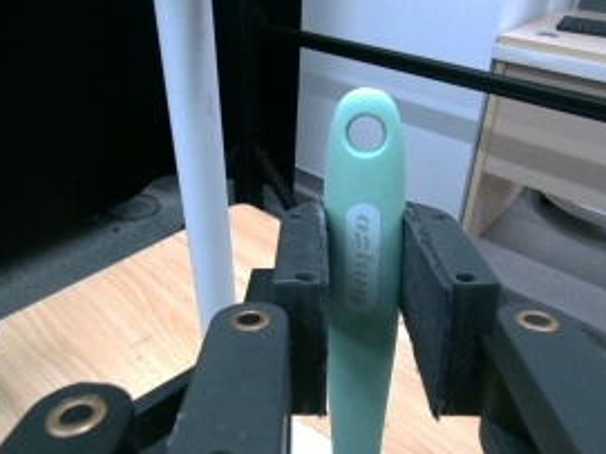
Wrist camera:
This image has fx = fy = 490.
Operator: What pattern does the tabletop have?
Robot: The tabletop has a light wood-grain pattern.
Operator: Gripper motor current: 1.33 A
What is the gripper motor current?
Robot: The gripper motor current is 1.33 A.
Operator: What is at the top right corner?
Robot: A dark keyboard
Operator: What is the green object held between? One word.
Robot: Jaws
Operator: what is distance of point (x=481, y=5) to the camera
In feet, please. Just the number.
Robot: 4.2
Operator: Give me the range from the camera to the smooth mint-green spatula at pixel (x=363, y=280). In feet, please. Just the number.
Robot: 0.4
